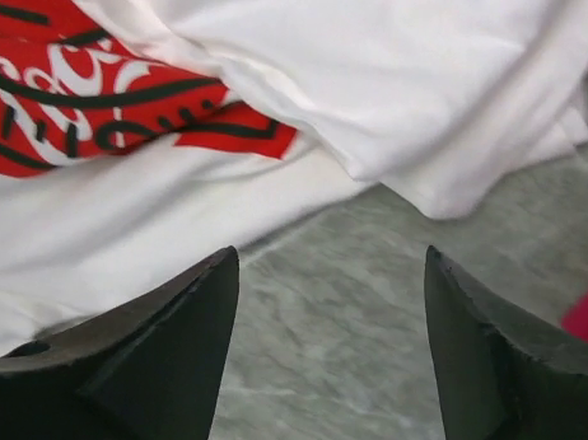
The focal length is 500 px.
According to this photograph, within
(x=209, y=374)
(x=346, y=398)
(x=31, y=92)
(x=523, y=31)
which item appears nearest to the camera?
(x=209, y=374)

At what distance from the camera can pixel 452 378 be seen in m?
0.099

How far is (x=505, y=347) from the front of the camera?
0.246 feet

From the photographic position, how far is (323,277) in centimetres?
30.0

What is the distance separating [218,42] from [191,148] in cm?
5.8

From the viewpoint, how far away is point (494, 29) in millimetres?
233

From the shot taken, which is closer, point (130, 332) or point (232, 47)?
point (130, 332)

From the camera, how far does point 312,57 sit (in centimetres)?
24.5

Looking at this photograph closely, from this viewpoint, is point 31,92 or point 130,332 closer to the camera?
point 130,332

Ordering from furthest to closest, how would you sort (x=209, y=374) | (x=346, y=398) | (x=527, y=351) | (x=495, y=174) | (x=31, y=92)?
(x=346, y=398), (x=495, y=174), (x=31, y=92), (x=209, y=374), (x=527, y=351)

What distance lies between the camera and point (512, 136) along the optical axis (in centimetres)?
27.3

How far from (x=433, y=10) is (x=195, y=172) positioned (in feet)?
0.503

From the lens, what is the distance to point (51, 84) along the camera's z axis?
255mm

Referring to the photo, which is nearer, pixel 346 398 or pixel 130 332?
pixel 130 332

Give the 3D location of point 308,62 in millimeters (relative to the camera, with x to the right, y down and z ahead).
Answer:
(7, -78, 245)

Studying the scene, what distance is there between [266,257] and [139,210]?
7.9 cm

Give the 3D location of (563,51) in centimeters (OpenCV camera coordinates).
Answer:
(15.2, -9.5, 26.4)

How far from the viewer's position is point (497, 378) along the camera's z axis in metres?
0.067

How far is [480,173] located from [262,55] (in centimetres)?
13.7

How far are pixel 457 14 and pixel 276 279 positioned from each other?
17.6cm

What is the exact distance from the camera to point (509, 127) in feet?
0.889

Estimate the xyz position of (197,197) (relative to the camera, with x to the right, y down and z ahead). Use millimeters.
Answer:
(-55, -13, 299)

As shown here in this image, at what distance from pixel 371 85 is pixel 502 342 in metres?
0.183
